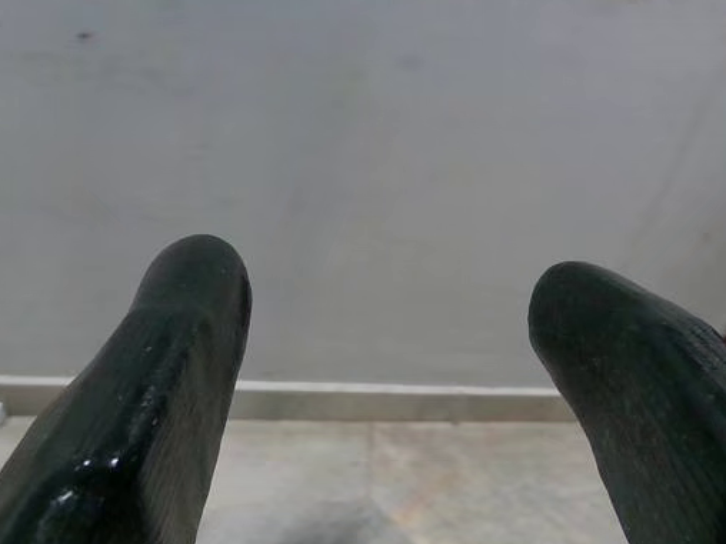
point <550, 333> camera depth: 4 in
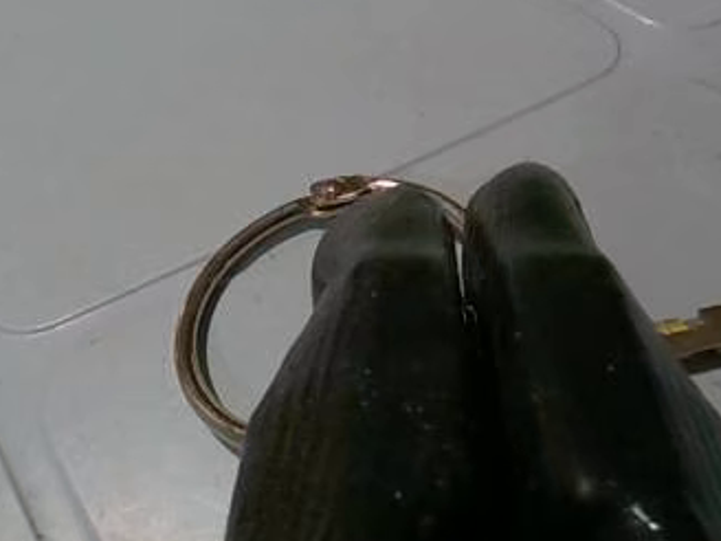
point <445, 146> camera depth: 5 in
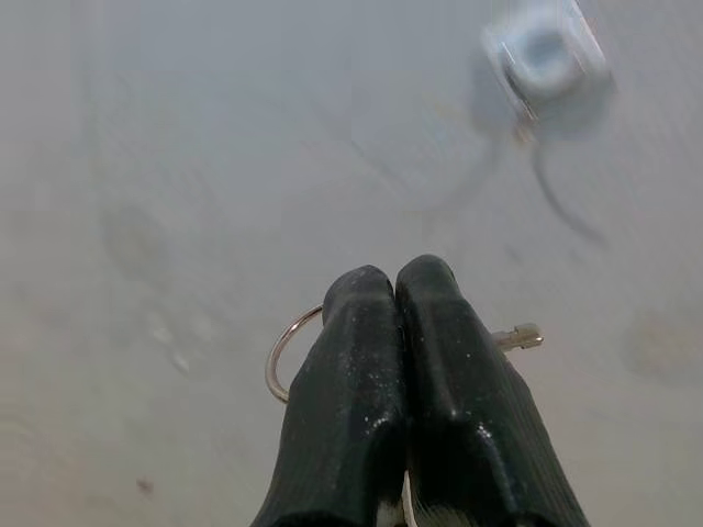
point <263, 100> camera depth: 10 in
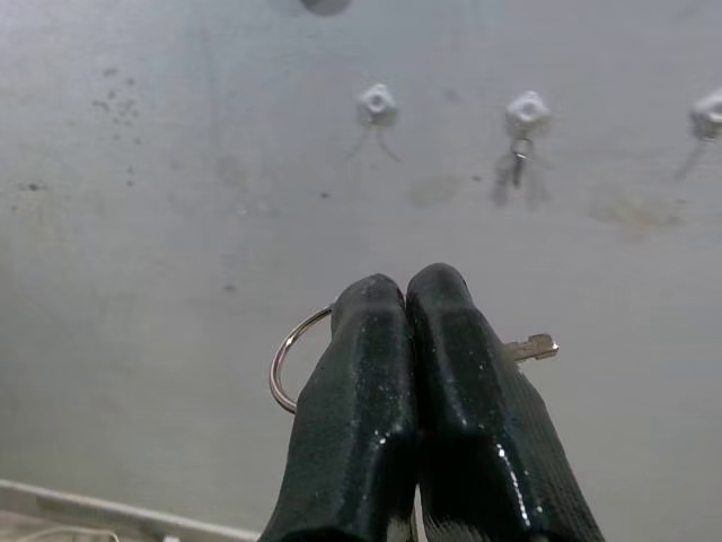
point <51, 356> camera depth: 37 in
